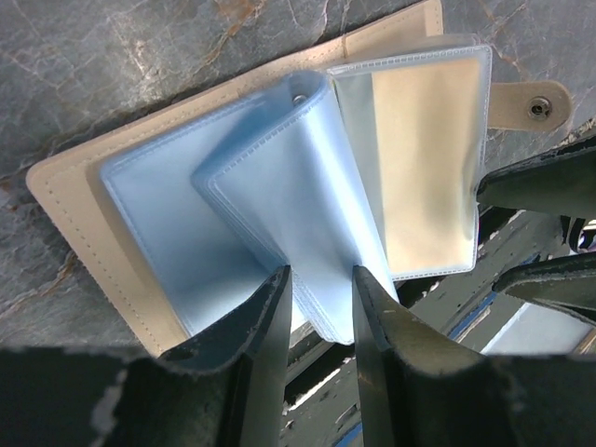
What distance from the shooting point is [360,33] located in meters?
0.144

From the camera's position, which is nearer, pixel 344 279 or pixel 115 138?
pixel 115 138

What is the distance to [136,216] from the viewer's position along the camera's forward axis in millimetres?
117

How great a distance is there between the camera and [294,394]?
20.1cm

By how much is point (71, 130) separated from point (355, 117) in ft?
0.277

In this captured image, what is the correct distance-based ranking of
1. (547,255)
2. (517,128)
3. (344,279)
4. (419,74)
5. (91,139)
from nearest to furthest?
(91,139), (419,74), (344,279), (517,128), (547,255)

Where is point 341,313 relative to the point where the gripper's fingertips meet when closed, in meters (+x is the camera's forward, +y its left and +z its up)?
(0.008, -0.008, -0.016)

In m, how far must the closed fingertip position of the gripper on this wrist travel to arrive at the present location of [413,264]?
0.045

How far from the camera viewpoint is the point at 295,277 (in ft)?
0.474

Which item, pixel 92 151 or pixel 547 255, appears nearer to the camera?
pixel 92 151

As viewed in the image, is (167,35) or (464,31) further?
(464,31)

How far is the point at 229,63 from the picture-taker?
121 millimetres

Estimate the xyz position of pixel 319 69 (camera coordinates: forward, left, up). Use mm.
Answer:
(138, -8, 53)

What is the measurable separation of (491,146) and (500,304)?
0.150 m

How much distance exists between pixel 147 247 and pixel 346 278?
6.9 cm

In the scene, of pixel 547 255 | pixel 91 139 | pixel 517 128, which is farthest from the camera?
pixel 547 255

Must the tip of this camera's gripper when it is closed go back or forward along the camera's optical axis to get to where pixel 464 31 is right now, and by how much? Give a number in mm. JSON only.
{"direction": "forward", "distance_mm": 30}

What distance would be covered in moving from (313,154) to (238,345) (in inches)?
2.49

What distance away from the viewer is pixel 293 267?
14.2cm

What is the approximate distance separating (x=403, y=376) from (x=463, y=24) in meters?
0.177

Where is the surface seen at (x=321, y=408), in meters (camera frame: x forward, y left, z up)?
(0.214, -0.013, -0.099)

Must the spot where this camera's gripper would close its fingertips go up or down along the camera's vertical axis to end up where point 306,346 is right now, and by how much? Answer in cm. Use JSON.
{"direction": "down", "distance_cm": 4.5}

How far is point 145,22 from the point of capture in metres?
0.104

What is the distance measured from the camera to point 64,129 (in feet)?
0.336

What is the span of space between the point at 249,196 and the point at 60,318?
6.3 cm

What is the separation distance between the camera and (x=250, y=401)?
2.53 inches

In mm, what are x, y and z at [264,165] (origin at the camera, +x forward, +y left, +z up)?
(120, 10, 17)
